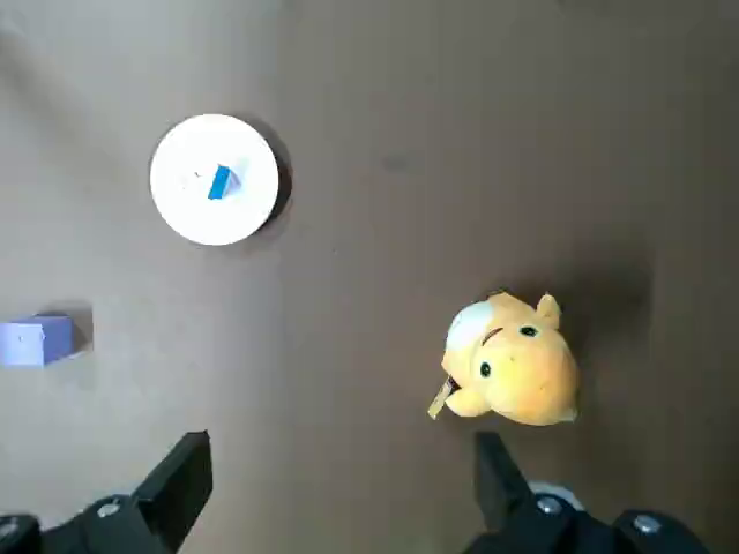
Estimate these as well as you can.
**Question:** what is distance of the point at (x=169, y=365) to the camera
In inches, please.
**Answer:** 26.7 in

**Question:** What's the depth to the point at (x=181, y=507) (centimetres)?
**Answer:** 11.9 cm

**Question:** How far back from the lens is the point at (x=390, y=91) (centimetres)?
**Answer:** 64.5 cm

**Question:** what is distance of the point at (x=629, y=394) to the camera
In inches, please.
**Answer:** 26.6 in

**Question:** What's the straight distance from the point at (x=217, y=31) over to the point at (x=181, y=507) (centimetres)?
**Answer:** 69.0 cm

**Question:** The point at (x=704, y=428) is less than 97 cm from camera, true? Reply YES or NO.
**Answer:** YES

